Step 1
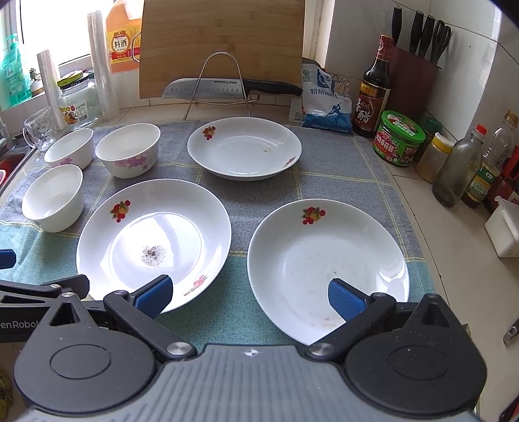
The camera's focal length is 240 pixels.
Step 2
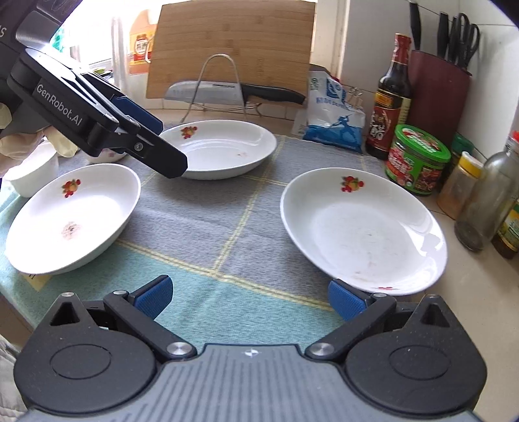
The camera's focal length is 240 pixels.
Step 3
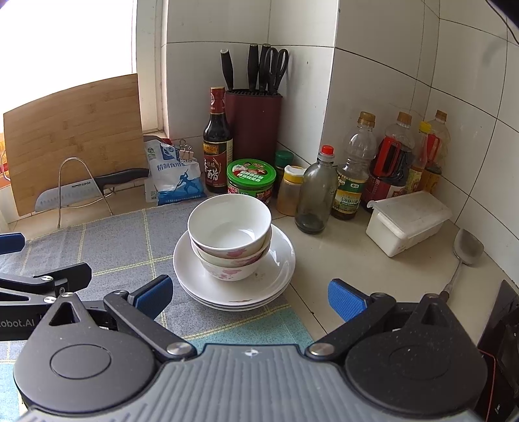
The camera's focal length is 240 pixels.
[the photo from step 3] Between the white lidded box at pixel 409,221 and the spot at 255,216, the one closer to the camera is the spot at 255,216.
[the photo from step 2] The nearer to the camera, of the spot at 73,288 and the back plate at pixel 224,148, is the spot at 73,288.
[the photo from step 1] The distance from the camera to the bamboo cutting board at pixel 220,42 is 40.4 centimeters.
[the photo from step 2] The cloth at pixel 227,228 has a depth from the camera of 24.6 centimeters.
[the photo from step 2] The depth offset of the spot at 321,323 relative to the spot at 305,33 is -19.4 centimeters.
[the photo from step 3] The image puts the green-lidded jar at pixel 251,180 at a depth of 48.0 centimeters.
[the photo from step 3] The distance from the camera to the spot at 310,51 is 38.5 centimeters.
